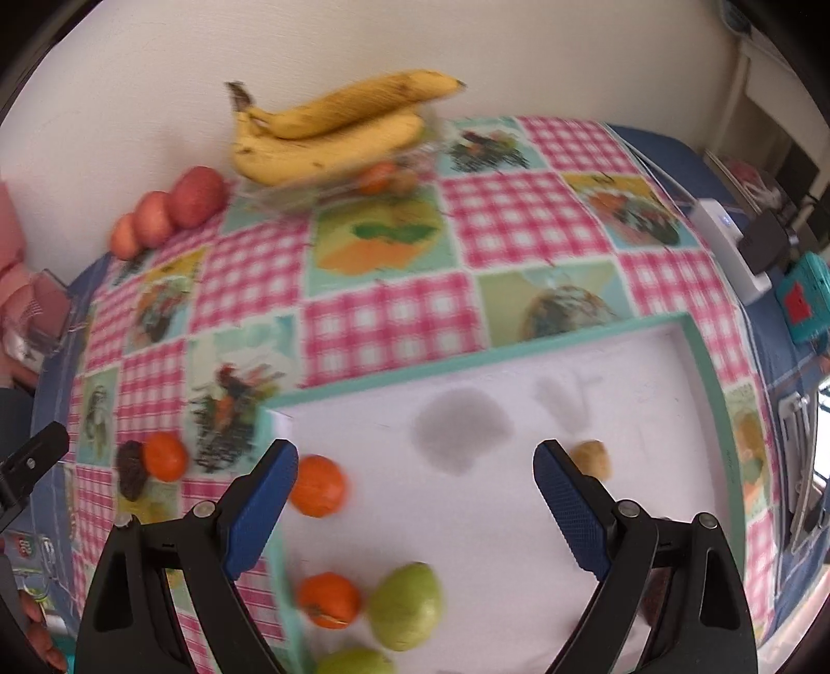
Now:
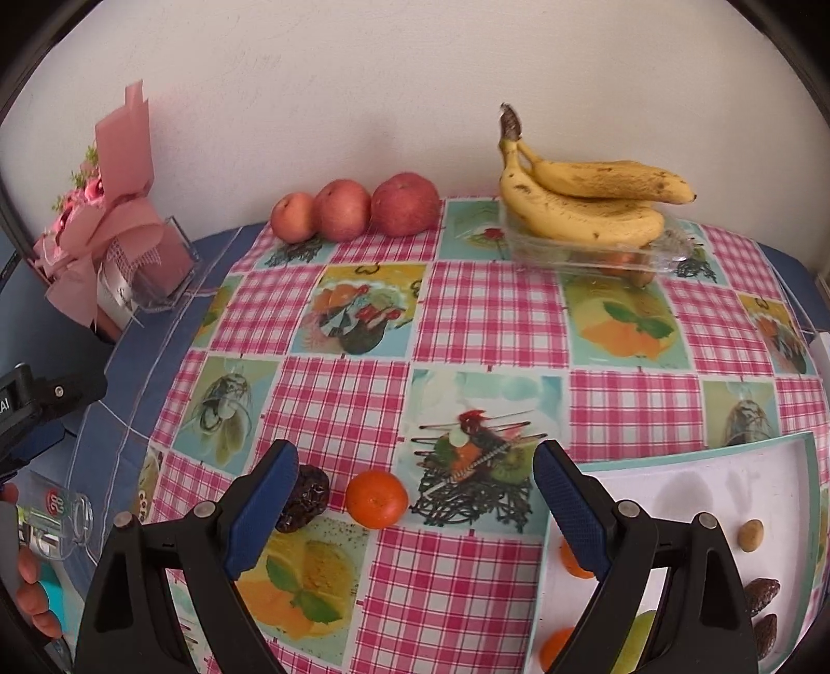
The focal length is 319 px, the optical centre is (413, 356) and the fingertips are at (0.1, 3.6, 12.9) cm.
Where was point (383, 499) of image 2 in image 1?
[163, 455]
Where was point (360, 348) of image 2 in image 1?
[161, 335]
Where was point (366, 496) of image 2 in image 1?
[152, 455]
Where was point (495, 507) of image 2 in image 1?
[246, 449]
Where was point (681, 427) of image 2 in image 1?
[443, 334]
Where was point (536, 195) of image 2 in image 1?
[256, 152]
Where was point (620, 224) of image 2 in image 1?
[347, 143]
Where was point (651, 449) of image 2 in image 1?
[398, 366]
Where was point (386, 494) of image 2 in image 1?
[165, 450]
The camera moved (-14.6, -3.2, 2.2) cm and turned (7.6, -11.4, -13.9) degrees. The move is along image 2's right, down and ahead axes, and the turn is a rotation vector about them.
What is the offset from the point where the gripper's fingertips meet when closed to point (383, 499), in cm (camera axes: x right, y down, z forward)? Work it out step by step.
Same point in image 1: (163, 455)
Lens distortion: too large to triangulate
Depth ≈ 17.6 cm
Right of the camera ≈ -1.8 cm
Down from the camera ≈ 8.5 cm
From the fingertips = (right, down, depth) − fingertips = (-1.8, 8.5, 17.6) − (0.1, 3.6, 12.9) = (-1.9, 4.9, 4.7) cm
Between the fingers? no
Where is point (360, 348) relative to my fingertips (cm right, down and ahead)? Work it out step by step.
Same point in image 1: (161, 335)
Lens distortion: too large to triangulate
Depth ≈ 27.1 cm
Right of the camera = (x − centre x) × depth ÷ focal length = (360 − 413) × 27.1 ÷ 319 = -4.5 cm
Down from the camera = (y − centre y) × depth ÷ focal length = (348 − 356) × 27.1 ÷ 319 = -0.7 cm
From the fingertips = (right, down, depth) − fingertips = (-4.5, -0.7, 27.1) − (0.1, 3.6, 12.9) = (-4.6, -4.3, 14.2) cm
Between the fingers? no
